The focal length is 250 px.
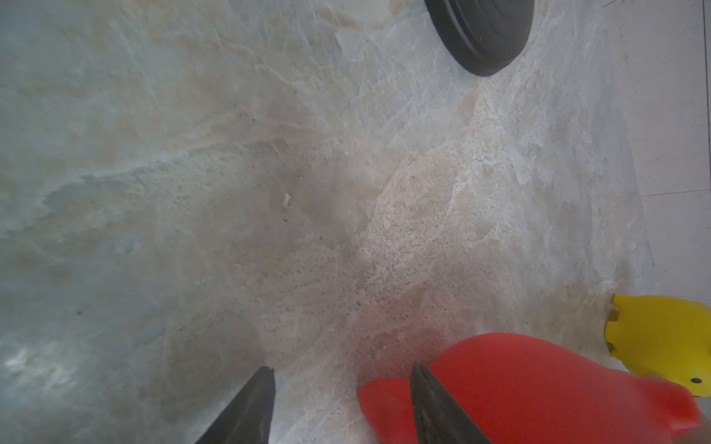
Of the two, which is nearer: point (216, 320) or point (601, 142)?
point (216, 320)

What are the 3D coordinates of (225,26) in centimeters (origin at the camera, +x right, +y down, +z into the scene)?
(-4.3, -7.1, 9.1)

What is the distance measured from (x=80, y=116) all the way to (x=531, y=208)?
0.280 m

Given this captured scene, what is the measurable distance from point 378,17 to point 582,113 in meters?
0.281

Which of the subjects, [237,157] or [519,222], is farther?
[519,222]

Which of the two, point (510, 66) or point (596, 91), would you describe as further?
point (596, 91)

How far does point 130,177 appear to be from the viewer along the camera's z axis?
0.255 feet

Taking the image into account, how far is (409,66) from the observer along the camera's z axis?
5.45 inches

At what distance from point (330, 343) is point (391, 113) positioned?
113 mm

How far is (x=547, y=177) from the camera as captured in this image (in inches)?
9.08

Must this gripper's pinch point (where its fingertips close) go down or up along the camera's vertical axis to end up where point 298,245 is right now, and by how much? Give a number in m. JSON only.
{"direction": "up", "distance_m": 0.046}

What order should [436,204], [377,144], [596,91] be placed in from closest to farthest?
[377,144], [436,204], [596,91]

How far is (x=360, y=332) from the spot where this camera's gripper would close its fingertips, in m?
0.030

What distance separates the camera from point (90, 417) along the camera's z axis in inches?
2.91

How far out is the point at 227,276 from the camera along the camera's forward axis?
92mm

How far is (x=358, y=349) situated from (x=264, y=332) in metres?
0.049

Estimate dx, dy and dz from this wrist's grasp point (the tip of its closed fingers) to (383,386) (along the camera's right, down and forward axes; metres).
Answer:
(0.019, 0.021, 0.028)

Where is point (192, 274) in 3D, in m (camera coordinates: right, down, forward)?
(-0.053, 0.013, 0.086)

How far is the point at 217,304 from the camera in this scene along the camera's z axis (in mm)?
90

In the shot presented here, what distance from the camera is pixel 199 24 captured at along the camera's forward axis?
87mm

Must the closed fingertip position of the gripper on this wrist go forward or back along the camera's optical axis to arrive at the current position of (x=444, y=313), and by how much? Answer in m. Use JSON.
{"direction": "forward", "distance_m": 0.062}

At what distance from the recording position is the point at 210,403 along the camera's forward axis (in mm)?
89

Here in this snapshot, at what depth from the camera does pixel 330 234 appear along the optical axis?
115 millimetres

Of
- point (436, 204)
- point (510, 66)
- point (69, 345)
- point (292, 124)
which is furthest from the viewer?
point (510, 66)

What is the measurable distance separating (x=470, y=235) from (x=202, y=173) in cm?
16.2

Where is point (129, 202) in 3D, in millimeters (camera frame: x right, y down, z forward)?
(-67, -9, 78)

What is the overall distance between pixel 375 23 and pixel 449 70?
0.059 metres
